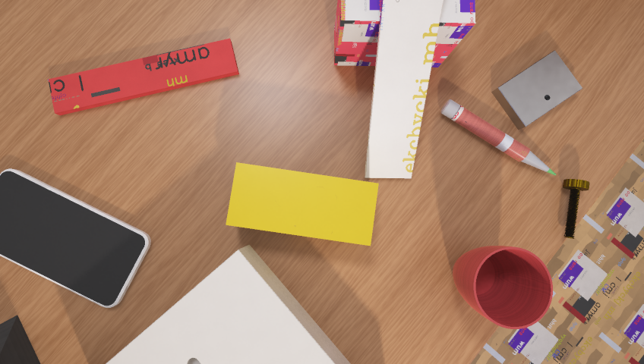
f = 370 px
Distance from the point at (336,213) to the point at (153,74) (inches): 8.0
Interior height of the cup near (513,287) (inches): 2.4
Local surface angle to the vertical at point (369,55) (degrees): 0
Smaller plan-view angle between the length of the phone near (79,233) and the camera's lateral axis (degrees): 26
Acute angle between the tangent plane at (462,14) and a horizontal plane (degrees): 0
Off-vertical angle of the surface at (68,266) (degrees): 90
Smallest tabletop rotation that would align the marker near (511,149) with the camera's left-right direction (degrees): 33
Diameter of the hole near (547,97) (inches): 0.2
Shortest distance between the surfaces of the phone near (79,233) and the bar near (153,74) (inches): 2.3
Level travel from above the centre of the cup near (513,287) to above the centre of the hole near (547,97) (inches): 6.7
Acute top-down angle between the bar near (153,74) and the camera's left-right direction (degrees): 14
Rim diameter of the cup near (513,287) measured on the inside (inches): 2.1
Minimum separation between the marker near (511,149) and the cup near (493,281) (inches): 3.3
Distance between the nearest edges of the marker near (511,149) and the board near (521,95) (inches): 0.5
